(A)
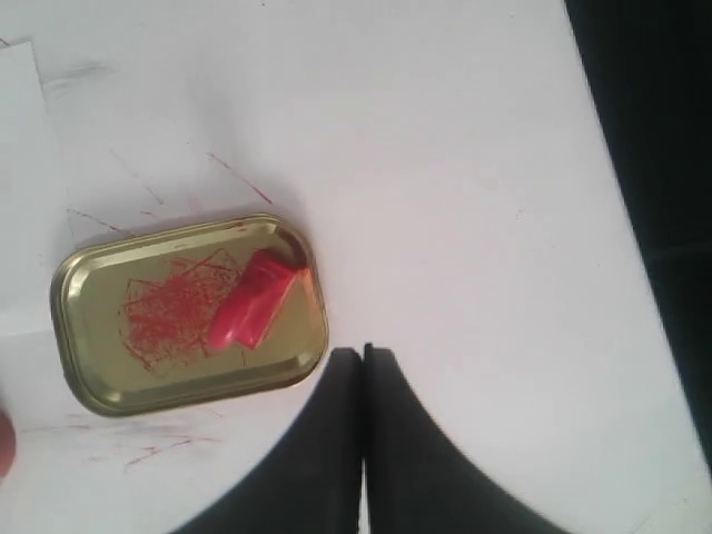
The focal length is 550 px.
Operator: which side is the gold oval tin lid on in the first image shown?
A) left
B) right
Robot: A) left
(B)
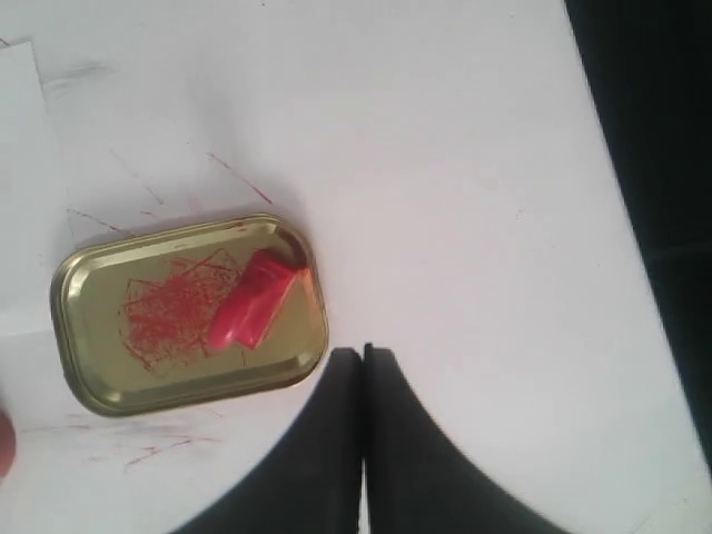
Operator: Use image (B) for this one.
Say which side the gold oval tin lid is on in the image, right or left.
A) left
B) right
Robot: A) left
